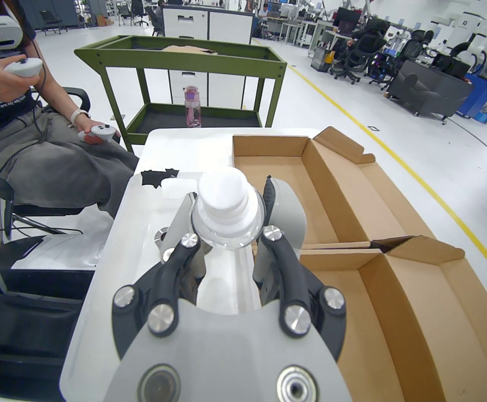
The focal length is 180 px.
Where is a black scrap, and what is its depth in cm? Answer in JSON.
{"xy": [154, 176], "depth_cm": 32.5}
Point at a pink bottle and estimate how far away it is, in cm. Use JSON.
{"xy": [192, 107], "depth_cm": 84.4}
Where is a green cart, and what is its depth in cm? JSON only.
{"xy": [182, 57], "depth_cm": 59.8}
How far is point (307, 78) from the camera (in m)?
3.270
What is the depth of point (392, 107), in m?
2.742
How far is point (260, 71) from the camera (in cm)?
62.9
